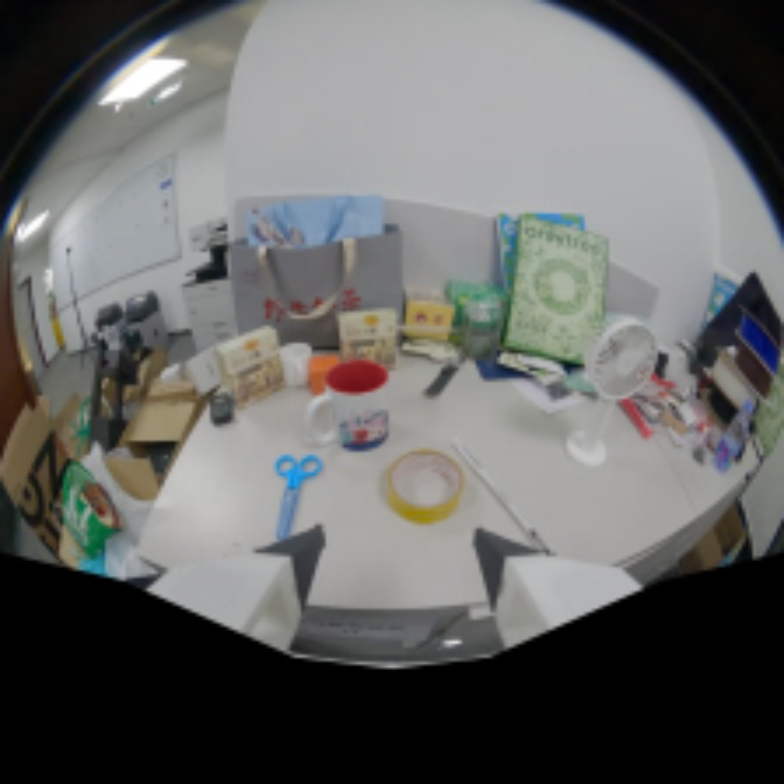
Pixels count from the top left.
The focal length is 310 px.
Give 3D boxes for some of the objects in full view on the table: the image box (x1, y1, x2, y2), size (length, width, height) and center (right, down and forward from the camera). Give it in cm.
- yellow tape roll: [388, 448, 466, 525]; [9.6, 8.5, 3.2]; [4.0, 10.7, 33.7] cm

